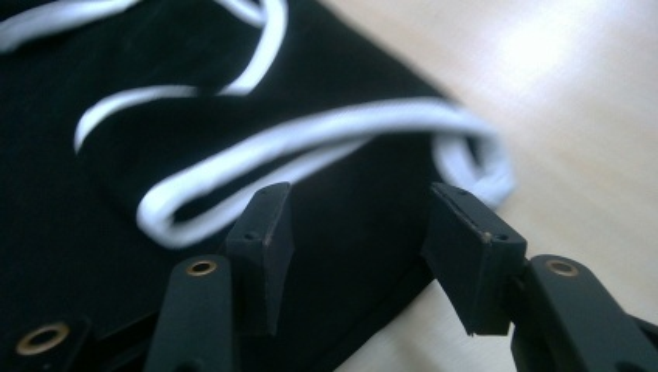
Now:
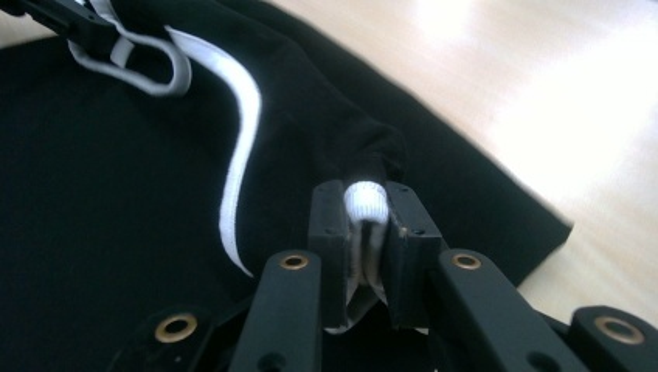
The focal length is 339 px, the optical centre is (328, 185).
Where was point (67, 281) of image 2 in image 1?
out of view
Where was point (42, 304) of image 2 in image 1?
out of view
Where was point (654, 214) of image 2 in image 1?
[619, 109]
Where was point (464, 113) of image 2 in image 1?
[404, 16]
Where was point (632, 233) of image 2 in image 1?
[595, 134]
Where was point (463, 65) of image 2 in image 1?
out of view
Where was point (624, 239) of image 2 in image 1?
[586, 142]
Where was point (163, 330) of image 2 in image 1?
on the gripper
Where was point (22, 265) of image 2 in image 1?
out of view
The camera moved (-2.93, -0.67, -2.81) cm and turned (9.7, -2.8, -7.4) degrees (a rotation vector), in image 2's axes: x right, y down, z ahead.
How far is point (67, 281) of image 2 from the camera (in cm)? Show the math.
Match in image 1: out of view, so can't triangulate
Depth by eye ~ 13.7 cm
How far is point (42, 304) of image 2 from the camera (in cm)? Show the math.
Match in image 1: out of view, so can't triangulate
Depth by eye ~ 12.7 cm
